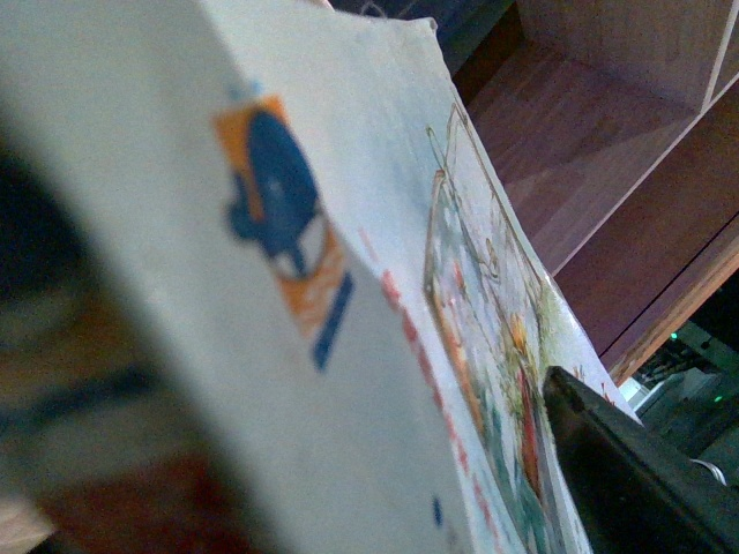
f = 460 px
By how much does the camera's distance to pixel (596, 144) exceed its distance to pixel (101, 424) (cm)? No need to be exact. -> 58
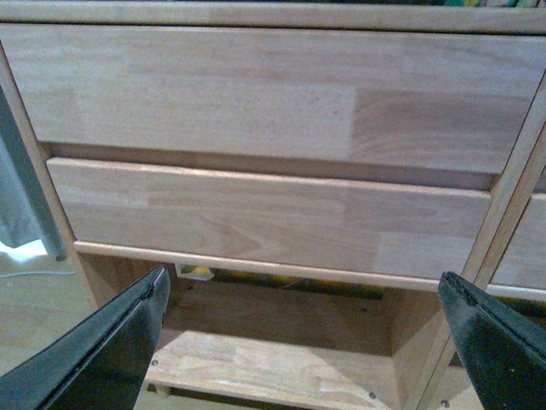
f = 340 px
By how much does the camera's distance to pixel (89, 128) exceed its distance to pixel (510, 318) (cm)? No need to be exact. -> 34
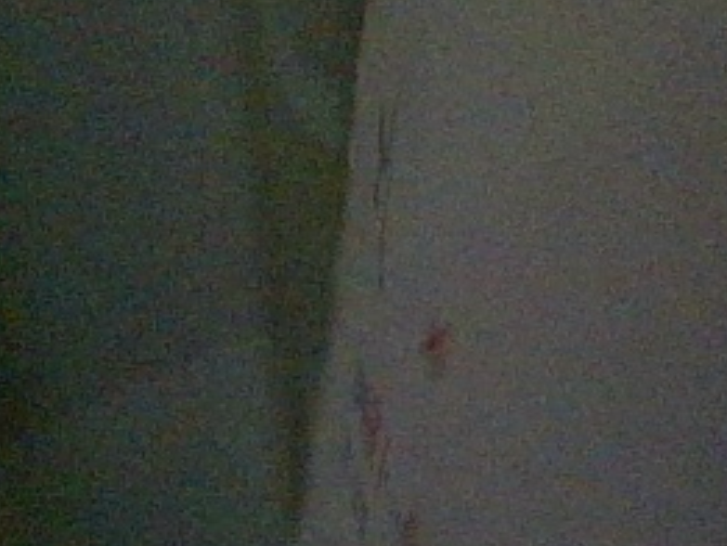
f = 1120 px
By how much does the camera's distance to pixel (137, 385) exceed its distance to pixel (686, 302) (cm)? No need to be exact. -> 33
